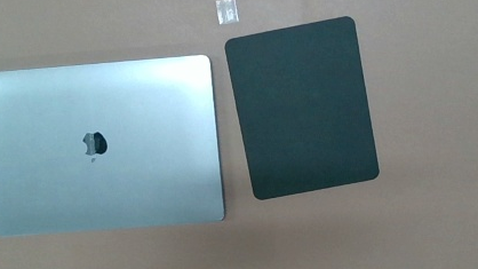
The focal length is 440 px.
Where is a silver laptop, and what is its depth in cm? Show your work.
Position in the image: (92, 147)
Edges: (90, 64), (104, 228)
Apparent size = √((104 - 90)² + (228 - 64)²) = 165 px
Physical size ≈ 20.9 cm
Distance from the camera = focal length × physical size / apparent size = 440 × 20.9 / 165 = 55.7 cm
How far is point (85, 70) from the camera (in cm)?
54.7
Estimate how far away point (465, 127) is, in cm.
55.8
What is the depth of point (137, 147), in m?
0.555
